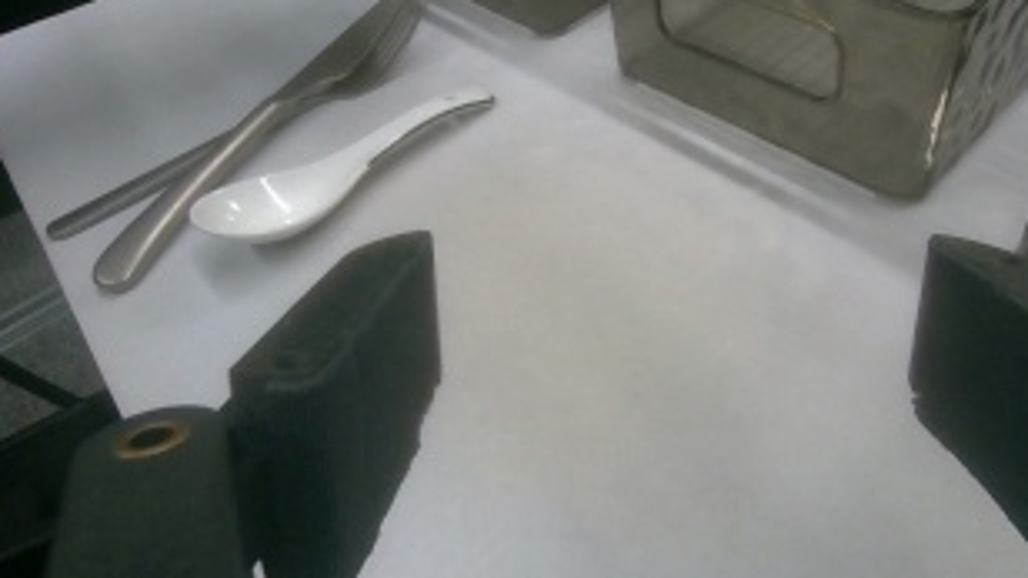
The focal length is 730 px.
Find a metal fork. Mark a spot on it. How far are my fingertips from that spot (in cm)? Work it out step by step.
Where the fingertips would meet: at (667, 269), depth ≈ 11.2 cm
Metal fork: at (368, 48), depth ≈ 36.3 cm
Forward = object depth - fingertip depth = 36.3 - 11.2 = 25.1 cm
Right of the fingertips ≈ -13.0 cm
Down from the fingertips ≈ -9.6 cm
Total distance = √(forward² + right² + down²) = √(25.1² + (-13.0)² + (-9.6)²) = 29.9 cm
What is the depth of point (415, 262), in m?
0.09
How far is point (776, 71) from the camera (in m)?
0.28
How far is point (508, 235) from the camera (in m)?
0.27
